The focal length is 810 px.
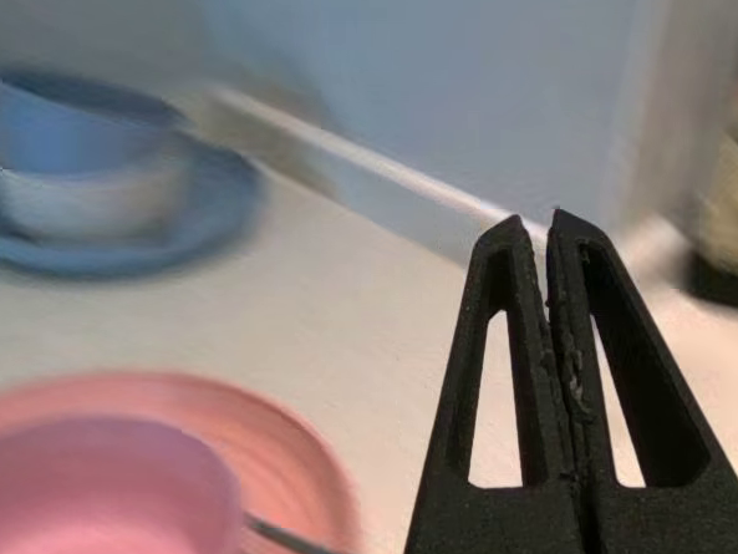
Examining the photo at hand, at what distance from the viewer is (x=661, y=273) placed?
0.470m

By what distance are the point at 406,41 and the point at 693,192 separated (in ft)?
0.676

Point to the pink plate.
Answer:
(295, 457)

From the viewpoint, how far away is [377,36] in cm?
51.5

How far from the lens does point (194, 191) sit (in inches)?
21.17

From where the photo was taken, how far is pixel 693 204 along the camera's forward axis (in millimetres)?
502

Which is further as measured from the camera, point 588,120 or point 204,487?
point 588,120

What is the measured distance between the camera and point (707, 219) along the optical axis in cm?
46.1

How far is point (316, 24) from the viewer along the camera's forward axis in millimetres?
558

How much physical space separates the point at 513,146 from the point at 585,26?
0.084 m

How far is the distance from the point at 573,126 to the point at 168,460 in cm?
26.5

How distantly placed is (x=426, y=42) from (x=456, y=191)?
90 mm

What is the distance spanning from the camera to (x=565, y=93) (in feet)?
1.367

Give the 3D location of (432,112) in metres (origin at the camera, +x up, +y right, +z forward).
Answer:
(0.101, 0.040, 0.496)

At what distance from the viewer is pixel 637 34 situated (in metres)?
0.374

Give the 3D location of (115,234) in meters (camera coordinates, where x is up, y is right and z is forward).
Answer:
(0.024, -0.144, 0.489)
